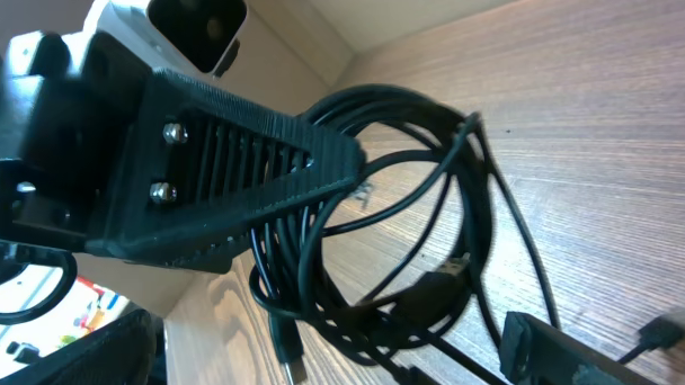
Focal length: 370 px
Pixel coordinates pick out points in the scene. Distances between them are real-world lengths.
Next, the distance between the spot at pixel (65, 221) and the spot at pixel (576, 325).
Straight-line distance, the spot at pixel (65, 221) to the spot at pixel (576, 325): 28.1 centimetres.
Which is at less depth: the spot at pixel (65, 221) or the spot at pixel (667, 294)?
In the comparison between the spot at pixel (65, 221) and the spot at pixel (667, 294), the closer to the camera is the spot at pixel (65, 221).
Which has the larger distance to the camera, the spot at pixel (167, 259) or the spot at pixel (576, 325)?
Comparing the spot at pixel (167, 259) with the spot at pixel (576, 325), the object at greater depth is the spot at pixel (576, 325).
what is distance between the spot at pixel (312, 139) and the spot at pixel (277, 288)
Measured in 3D, the distance from the spot at pixel (312, 139) to the spot at pixel (277, 288) is 5.1 centimetres.
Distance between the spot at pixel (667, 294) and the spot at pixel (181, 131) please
The Euclidean distance from the spot at pixel (667, 294) to the spot at pixel (181, 131) measures 27.2 centimetres.
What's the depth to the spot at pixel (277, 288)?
From the viewpoint of this photo, the spot at pixel (277, 288) is 12.0 centimetres away.
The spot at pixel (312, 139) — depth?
The depth at the spot at pixel (312, 139) is 11.7 centimetres.
